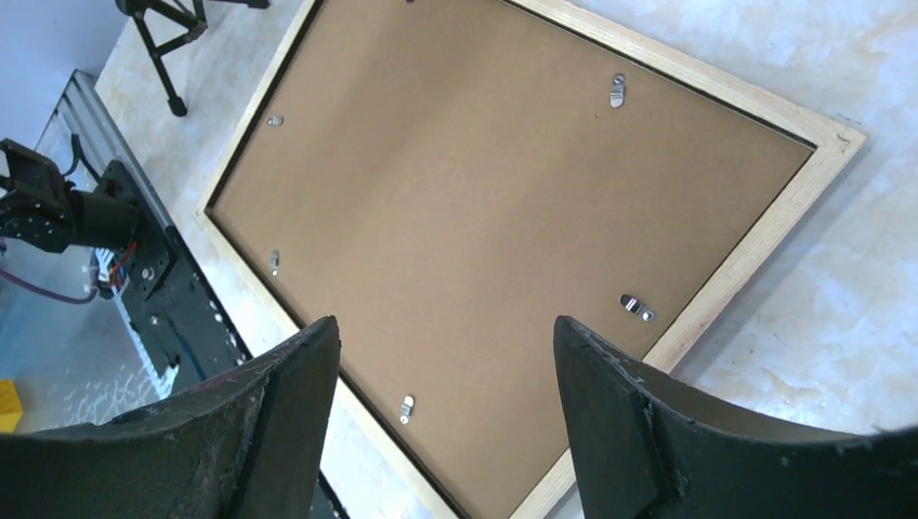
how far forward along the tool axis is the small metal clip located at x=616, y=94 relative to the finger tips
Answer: 19.6 cm in the pointing direction.
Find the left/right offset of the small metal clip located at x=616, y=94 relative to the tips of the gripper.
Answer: For the small metal clip located at x=616, y=94: 10.6 cm right.
